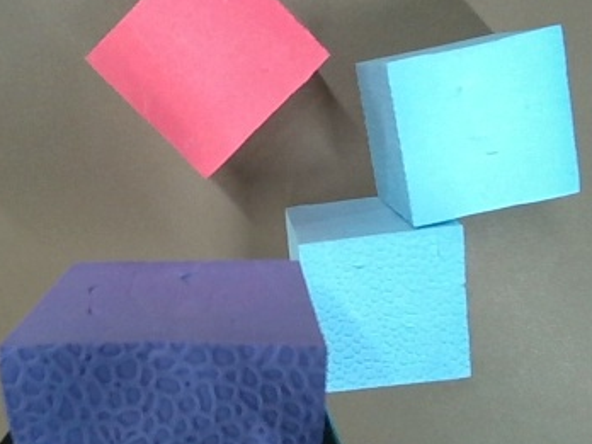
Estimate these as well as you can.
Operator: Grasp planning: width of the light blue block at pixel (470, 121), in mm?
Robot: About 74 millimetres.
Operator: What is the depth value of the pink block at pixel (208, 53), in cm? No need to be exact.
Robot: About 23 centimetres.
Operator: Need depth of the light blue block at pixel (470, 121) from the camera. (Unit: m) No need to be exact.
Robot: About 0.23 metres.
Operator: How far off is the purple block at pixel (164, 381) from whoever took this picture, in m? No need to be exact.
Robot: About 0.12 metres.
